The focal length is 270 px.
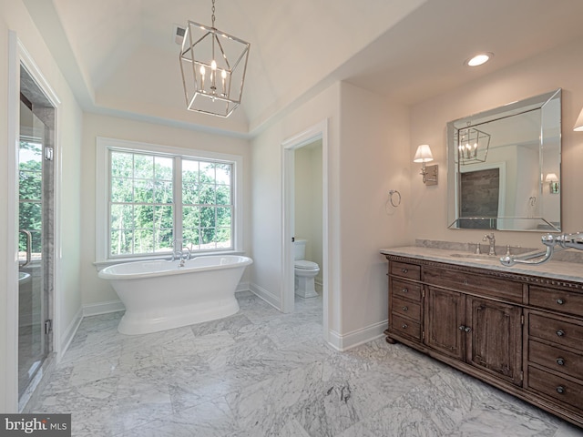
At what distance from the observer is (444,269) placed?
215 centimetres

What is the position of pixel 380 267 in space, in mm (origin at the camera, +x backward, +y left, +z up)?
(-2736, -913, -501)

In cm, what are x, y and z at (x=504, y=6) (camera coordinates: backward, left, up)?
(-162, -130, 129)

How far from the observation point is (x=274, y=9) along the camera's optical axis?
2467mm

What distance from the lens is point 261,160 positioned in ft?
12.9

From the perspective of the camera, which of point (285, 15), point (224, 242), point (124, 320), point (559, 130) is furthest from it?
point (224, 242)

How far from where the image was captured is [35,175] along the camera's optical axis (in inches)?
81.7

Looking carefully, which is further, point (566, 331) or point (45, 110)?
point (45, 110)

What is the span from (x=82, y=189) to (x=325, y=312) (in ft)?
10.5

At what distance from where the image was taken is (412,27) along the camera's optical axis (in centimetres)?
178

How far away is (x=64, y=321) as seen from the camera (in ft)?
8.09

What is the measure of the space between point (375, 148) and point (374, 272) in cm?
125

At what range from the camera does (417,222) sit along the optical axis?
9.53ft

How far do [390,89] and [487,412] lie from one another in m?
2.68

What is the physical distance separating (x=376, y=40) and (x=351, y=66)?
1.10 ft

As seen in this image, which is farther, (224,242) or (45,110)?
(224,242)

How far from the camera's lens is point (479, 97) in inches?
95.3

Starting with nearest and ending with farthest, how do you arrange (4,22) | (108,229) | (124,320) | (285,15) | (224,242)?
(4,22), (285,15), (124,320), (108,229), (224,242)

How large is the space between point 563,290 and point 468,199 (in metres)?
1.14

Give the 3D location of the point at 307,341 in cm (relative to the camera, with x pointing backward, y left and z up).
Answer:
(-263, -16, -122)

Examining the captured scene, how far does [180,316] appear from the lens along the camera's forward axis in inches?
118

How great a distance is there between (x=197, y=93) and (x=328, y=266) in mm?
1835
